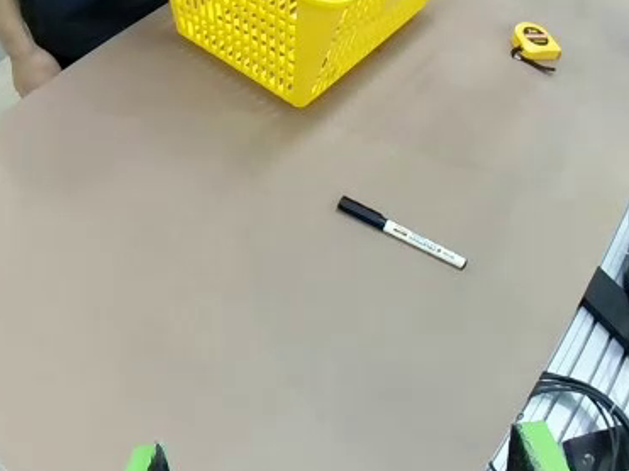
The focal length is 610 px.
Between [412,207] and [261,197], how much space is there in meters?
0.151

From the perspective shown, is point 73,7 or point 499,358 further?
point 73,7

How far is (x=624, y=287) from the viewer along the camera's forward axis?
2.571 feet

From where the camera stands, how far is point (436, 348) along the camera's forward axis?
538mm

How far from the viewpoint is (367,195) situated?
611mm

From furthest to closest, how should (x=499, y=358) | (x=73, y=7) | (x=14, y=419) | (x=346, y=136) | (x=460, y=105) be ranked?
(x=73, y=7) → (x=460, y=105) → (x=346, y=136) → (x=499, y=358) → (x=14, y=419)

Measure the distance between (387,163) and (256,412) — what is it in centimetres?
29.4

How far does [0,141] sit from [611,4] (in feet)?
3.062

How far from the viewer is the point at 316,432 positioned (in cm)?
48.3

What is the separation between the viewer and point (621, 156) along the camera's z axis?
2.326 feet

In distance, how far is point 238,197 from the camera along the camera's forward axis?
588mm

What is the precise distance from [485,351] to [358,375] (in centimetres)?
12.4

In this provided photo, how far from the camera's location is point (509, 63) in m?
0.759

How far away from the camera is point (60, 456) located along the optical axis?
0.439 m

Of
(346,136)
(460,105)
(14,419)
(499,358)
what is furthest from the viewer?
(460,105)

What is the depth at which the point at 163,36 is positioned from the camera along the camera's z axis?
0.690 metres

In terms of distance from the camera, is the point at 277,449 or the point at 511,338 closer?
the point at 277,449

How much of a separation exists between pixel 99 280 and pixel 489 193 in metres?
0.404

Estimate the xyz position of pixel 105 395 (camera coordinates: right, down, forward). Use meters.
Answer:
(-0.170, 0.130, 0.471)

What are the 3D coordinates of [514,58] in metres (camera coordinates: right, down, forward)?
(0.267, -0.237, 0.769)

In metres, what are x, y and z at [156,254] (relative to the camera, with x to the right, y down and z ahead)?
(-0.143, 0.017, 0.544)

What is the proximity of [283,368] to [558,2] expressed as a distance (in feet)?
2.379
